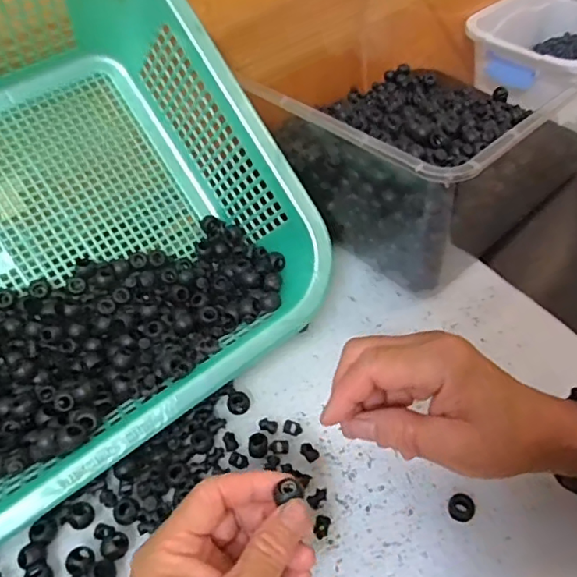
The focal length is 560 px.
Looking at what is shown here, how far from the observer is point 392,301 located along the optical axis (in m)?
0.451

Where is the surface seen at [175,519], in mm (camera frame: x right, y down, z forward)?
(-52, 108, 272)

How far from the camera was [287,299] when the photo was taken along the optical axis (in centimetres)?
40.6

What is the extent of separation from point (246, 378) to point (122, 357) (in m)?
0.090

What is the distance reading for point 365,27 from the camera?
25.37 inches

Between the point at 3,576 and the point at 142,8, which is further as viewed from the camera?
the point at 142,8

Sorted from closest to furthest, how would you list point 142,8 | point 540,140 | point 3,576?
point 3,576, point 142,8, point 540,140

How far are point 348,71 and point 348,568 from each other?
543mm

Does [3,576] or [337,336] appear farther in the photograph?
[337,336]

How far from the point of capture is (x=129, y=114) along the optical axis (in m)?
0.468

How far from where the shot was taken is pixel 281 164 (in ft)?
1.306

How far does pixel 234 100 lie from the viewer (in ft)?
1.287

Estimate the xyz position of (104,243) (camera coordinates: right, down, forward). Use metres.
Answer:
(-0.144, -0.036, 0.451)

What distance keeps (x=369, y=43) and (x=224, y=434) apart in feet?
1.649

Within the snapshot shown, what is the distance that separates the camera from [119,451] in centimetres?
34.7

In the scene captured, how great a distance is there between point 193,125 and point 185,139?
0.87 inches

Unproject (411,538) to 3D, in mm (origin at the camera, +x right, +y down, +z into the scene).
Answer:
(74, 149, 336)

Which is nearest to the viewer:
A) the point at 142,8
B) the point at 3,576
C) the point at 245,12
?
the point at 3,576

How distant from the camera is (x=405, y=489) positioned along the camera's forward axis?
35.5 cm

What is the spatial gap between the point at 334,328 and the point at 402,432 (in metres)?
0.165

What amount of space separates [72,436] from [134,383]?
5.1 centimetres

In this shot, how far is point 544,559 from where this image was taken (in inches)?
12.52

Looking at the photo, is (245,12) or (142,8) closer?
(142,8)
